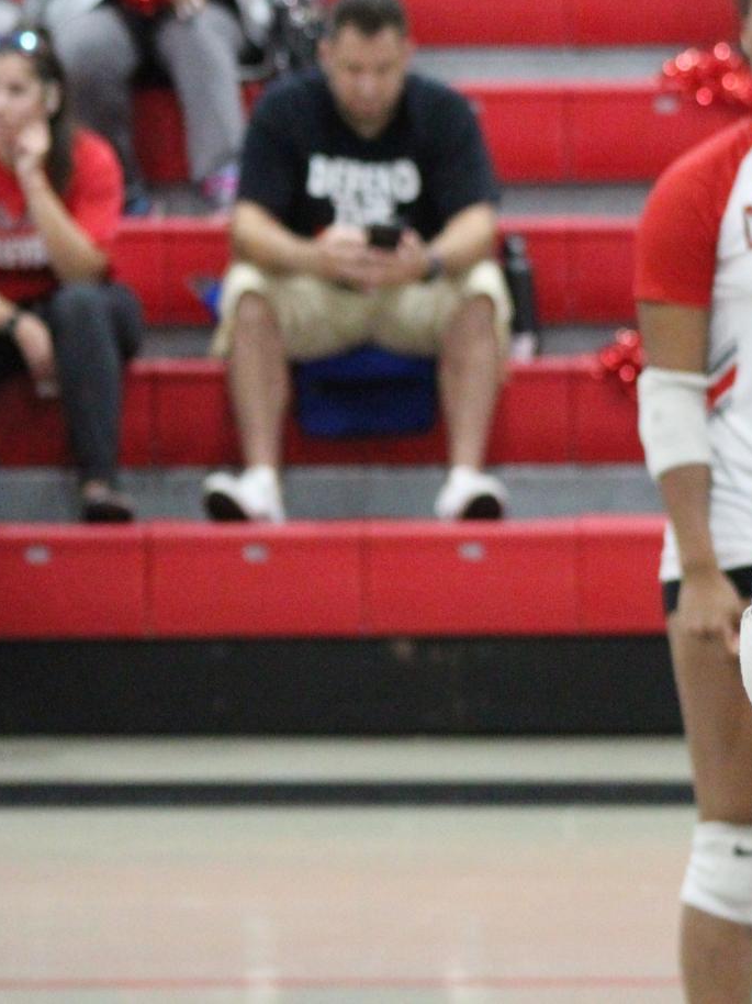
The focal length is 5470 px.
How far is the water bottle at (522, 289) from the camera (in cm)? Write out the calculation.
Edges: (513, 234), (526, 359)
Physical size ≈ 30.5 cm
Size in pixels = √((526 - 513)² + (359 - 234)²) = 126 px
Depth = focal length · physical size / size in pixels = 5470 · 30.5 / 126 = 1324.1 cm
